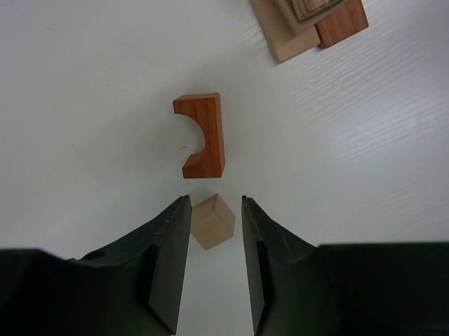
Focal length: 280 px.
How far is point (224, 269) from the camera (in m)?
0.276
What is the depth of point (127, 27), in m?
0.202
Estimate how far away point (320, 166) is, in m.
0.227
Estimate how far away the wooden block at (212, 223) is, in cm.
24.2
